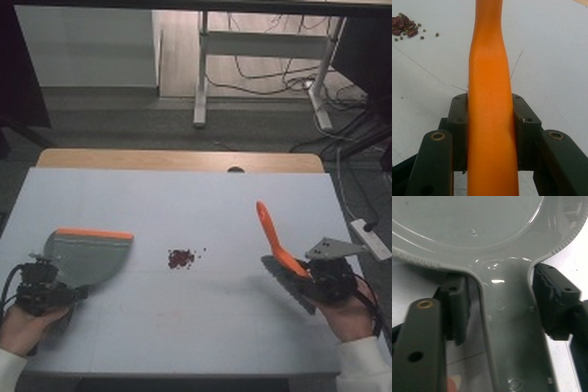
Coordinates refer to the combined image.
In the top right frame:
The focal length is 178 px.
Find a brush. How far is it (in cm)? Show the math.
Pixel: (489, 81)
Endpoints: (468, 99), (511, 97)
Size in the image = sqrt((511 - 468)^2 + (99 - 97)^2) = 43 px
Real size: about 2.2 cm
Depth = focal length * real size / size in the image = 178 * 2.2 / 43 = 9.1 cm
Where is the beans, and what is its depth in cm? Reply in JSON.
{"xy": [399, 26], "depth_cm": 26.3}
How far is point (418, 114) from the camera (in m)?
0.20
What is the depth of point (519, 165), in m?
0.08
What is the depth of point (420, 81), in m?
0.22
